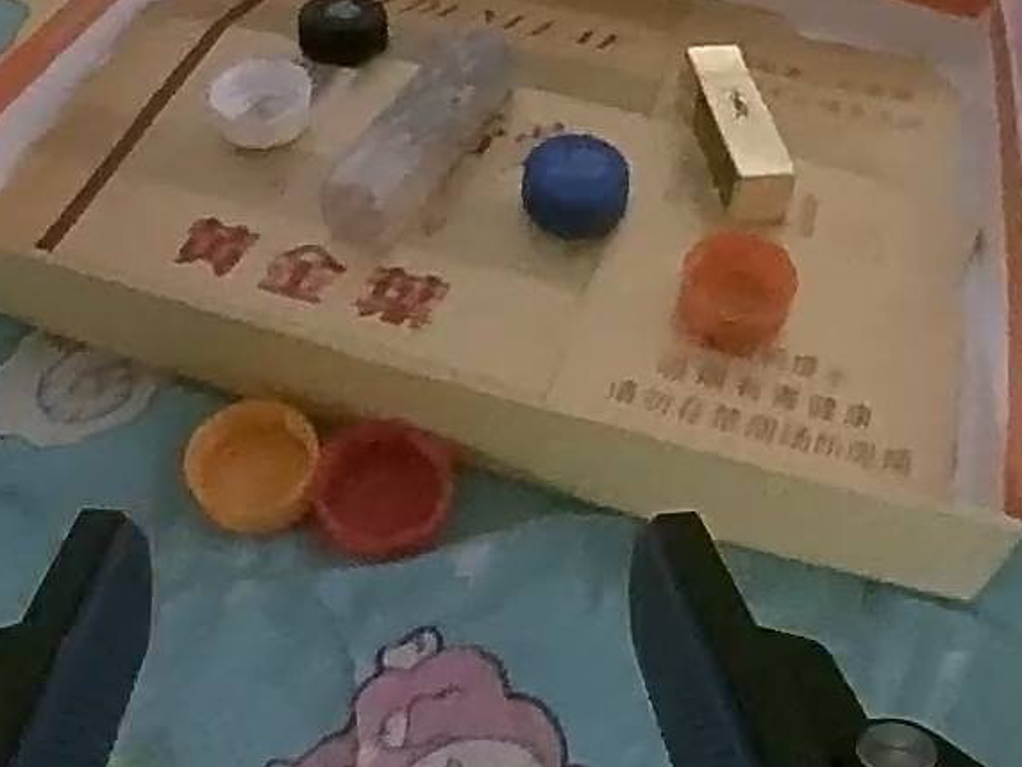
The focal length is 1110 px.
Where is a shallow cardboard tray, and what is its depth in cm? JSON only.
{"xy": [994, 27], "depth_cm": 33.8}
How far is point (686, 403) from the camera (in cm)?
26.1
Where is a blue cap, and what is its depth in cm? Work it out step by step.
Position in the image: (572, 183)
Edges: (576, 131), (576, 244)
Size in the image = 244 - 131 = 113 px
Real size ≈ 3.2 cm
Distance = focal length · real size / size in the image = 1110 · 3.2 / 113 = 31.4 cm
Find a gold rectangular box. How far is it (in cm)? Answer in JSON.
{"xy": [735, 131], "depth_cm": 30.5}
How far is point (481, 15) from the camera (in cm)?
38.7
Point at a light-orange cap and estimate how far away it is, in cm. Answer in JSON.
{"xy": [256, 463], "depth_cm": 24.8}
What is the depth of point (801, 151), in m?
0.327
